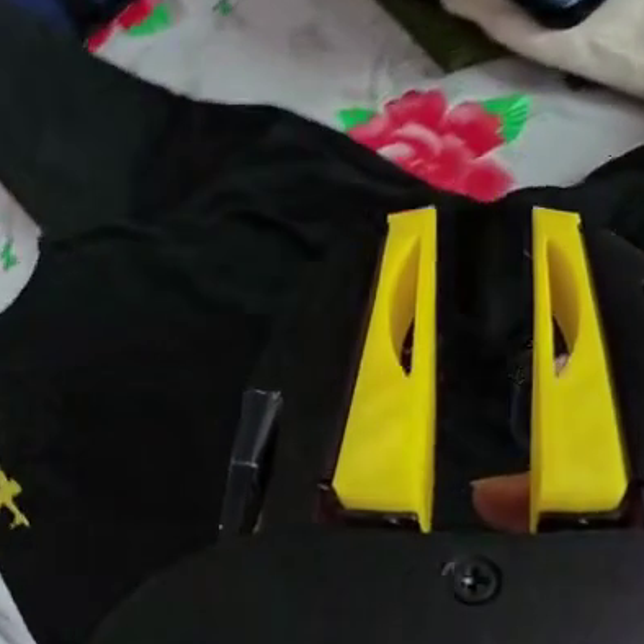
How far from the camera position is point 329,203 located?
0.32 meters

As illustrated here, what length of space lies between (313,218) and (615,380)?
0.27 m

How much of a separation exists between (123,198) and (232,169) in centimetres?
11.1

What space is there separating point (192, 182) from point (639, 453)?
36.9 cm

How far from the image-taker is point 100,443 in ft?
1.04

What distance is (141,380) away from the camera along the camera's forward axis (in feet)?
1.05

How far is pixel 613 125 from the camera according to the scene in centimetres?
27.8

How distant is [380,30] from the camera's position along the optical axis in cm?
37.0

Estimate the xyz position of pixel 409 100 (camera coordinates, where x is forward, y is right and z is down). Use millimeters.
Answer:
(343, 66, -180)

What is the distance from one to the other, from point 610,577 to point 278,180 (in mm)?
325

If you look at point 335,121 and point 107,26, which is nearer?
point 335,121

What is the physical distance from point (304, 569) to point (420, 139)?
0.33 m

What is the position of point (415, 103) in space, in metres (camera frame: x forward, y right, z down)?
(0.340, 0.071, -0.176)

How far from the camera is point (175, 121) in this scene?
1.283 feet

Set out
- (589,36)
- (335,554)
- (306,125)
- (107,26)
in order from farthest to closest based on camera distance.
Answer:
(107,26)
(306,125)
(589,36)
(335,554)

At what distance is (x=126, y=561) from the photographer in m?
0.29

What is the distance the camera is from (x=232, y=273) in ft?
1.05

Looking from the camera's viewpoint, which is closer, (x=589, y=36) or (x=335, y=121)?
(x=589, y=36)

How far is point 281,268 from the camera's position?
0.32 metres

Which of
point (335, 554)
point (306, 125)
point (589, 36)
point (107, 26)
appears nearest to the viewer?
point (335, 554)

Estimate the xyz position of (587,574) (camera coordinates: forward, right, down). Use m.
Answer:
(0.045, 0.028, 0.032)

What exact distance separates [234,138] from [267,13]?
0.18m
